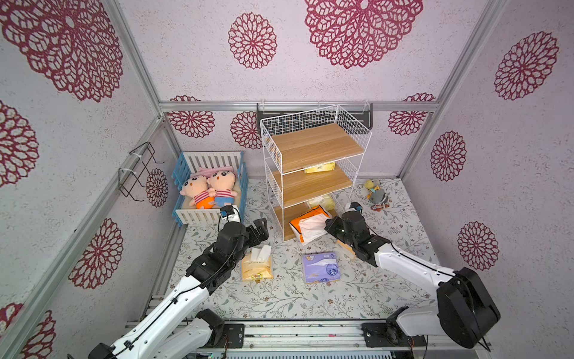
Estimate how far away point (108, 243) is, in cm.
71.0
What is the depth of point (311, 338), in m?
0.77
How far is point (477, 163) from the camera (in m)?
0.80
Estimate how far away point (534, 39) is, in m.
0.61
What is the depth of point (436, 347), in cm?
73.3
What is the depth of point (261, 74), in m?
0.87
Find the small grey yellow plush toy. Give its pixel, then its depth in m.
(377, 196), 1.086 m
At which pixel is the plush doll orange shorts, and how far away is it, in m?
(196, 188), 1.020 m
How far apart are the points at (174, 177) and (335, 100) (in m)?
0.78
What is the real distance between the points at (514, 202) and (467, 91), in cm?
44.2
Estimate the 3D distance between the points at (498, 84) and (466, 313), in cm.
73.4
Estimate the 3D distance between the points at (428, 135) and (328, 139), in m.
0.58
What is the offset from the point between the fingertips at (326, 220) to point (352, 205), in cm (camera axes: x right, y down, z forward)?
7.8, -5.9, -8.2
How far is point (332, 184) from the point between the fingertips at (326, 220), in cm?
14.4
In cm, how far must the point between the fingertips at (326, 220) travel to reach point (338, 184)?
14.7
